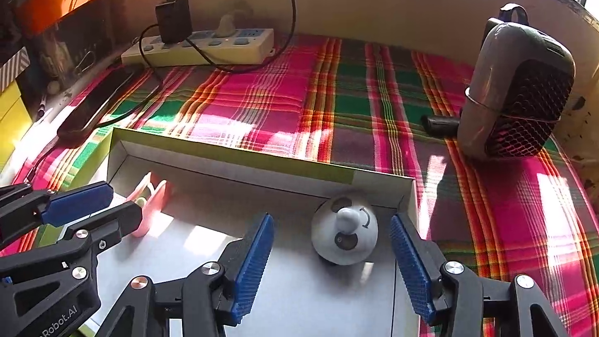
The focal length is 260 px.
### Which is the more faraway one, the power strip or the round white panda toy?
the power strip

### Estimate how far the round white panda toy @ x=343, y=232 lies from the power strip @ x=247, y=47 in the physical scene. A rough figure will do.
roughly 10 in

### With the gripper opened to 2 in, will the round white panda toy fit between the fingers? True or false?
true

